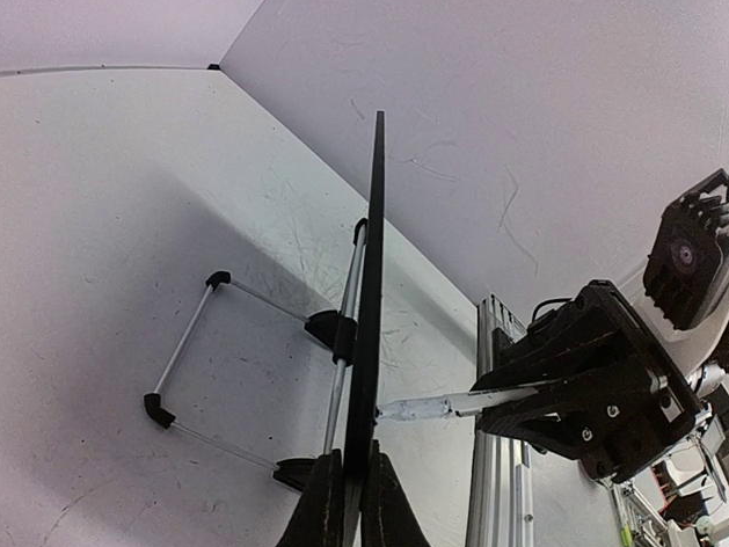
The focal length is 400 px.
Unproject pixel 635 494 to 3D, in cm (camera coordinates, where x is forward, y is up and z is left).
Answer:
(64.1, -49.3, -60.5)

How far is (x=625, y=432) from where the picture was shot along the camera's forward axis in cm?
16.0

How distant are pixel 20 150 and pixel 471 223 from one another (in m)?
0.695

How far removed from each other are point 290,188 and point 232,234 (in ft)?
0.581

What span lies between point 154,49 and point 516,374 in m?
0.687

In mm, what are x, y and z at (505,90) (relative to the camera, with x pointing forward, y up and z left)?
(615, 320, -251)

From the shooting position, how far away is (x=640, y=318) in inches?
6.74

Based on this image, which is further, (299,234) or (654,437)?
(299,234)

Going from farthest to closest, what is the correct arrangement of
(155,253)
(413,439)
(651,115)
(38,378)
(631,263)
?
(631,263) → (651,115) → (413,439) → (155,253) → (38,378)

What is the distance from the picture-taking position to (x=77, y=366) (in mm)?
202

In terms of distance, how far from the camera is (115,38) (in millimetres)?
424

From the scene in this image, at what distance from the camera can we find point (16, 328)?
0.182 metres

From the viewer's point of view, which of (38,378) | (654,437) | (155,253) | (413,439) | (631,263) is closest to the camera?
(654,437)

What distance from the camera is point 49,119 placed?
0.298 meters

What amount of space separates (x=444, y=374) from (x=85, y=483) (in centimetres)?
43.1

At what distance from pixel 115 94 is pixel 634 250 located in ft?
2.971

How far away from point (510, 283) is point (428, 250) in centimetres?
17.7

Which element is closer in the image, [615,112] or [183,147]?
[183,147]

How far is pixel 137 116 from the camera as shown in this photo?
40.9cm

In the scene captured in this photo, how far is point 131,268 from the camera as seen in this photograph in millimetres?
282

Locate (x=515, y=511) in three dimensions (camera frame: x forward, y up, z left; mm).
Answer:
(381, -278, -177)

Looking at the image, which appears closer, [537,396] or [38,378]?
[537,396]

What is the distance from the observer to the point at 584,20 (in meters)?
0.521
